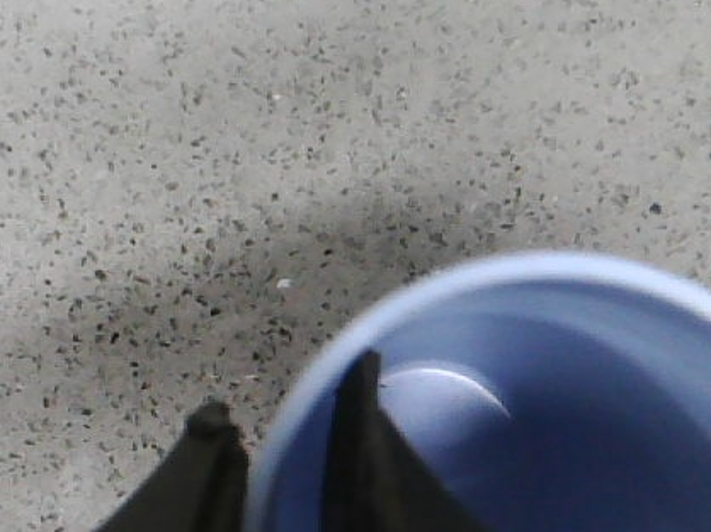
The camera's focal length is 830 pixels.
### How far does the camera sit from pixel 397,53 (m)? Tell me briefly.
Looking through the camera, pixel 397,53 is about 0.216 metres away.

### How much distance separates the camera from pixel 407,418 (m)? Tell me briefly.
The camera sees pixel 407,418 at a depth of 0.205 metres.

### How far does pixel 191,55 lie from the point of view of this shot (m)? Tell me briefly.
Measured from the camera, pixel 191,55 is 0.213 metres away.

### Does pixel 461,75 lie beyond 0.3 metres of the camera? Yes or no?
No

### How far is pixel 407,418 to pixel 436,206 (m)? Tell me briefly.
The actual distance between pixel 407,418 and pixel 436,206 is close to 0.053 metres.

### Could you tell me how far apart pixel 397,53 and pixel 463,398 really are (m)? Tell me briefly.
Measured point to point, pixel 397,53 and pixel 463,398 are 0.089 metres apart.

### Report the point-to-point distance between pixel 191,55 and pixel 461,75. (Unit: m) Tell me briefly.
distance from pixel 191,55 to pixel 461,75 is roughly 0.069 metres

